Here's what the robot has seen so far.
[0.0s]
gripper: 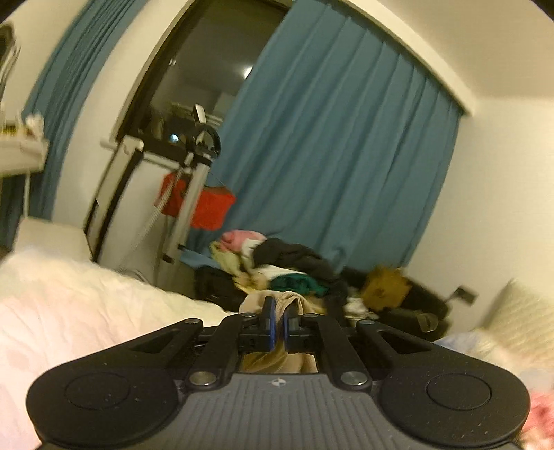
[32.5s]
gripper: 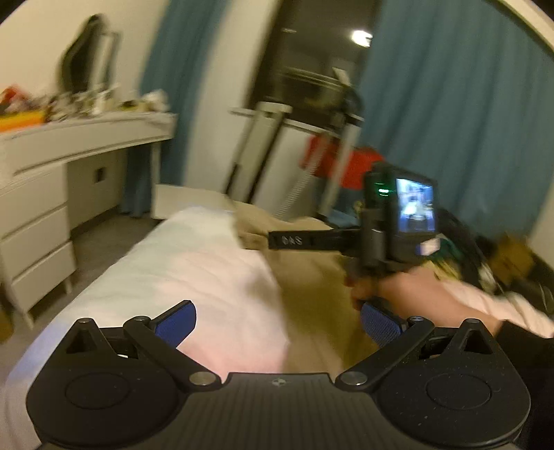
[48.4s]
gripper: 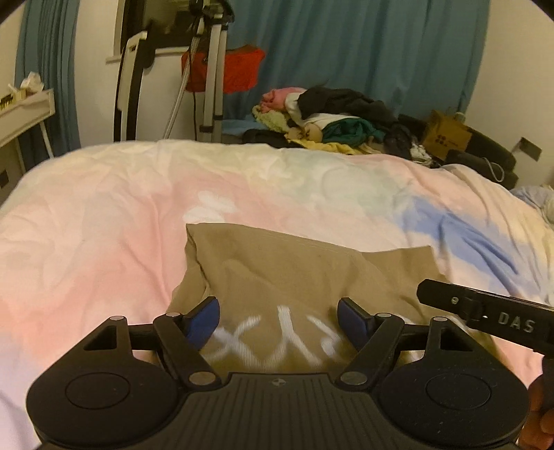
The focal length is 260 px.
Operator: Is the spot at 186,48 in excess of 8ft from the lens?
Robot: No.
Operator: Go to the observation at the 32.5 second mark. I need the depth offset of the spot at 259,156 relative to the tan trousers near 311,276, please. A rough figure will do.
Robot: 2ft.
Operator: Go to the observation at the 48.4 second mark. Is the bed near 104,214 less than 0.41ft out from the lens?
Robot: No.
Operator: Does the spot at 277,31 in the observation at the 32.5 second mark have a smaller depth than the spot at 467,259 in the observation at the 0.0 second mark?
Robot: Yes.
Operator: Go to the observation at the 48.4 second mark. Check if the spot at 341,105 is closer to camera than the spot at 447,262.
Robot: No.
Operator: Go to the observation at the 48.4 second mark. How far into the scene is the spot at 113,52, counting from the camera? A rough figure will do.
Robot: 3ft.
